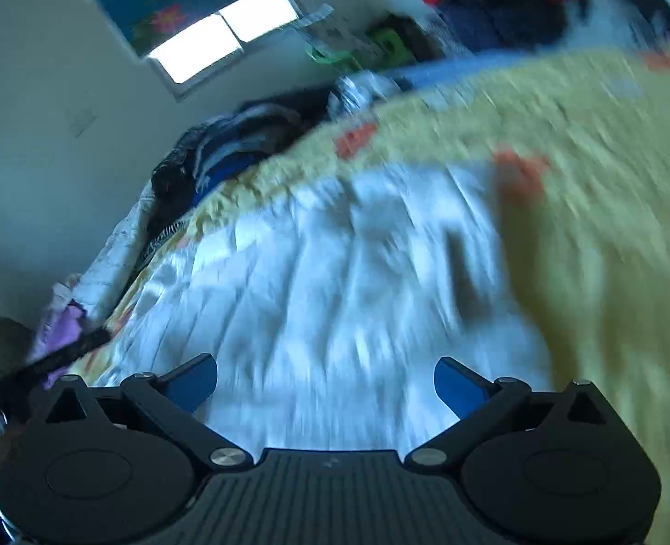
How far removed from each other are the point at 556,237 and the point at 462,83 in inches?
17.65

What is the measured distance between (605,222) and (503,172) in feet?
0.401

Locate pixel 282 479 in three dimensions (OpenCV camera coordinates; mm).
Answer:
(-9, 35, 50)

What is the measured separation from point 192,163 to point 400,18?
80.69 inches

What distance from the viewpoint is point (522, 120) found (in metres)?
0.344

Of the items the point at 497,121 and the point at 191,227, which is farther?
the point at 191,227

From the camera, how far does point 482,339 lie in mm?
180

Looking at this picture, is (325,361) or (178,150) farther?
(178,150)

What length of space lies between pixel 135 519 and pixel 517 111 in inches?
19.41

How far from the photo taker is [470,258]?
8.80 inches

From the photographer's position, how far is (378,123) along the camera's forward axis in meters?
0.570

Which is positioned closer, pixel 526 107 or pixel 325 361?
pixel 325 361

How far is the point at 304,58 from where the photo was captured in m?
2.046

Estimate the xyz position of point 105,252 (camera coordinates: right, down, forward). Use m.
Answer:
(-0.863, -0.076, 1.075)

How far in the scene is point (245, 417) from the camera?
0.232 metres

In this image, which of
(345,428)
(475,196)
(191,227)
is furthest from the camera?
(191,227)

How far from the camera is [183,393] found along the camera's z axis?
0.099 m

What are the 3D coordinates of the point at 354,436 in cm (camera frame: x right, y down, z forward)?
(1.2, 9.4, 18.0)

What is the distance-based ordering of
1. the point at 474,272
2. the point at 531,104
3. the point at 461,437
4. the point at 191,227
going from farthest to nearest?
1. the point at 191,227
2. the point at 531,104
3. the point at 474,272
4. the point at 461,437

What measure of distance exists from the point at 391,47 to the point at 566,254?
88.80 inches

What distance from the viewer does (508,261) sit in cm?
22.9

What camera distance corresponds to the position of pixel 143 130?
1718 mm

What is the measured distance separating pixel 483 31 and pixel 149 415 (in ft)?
4.922
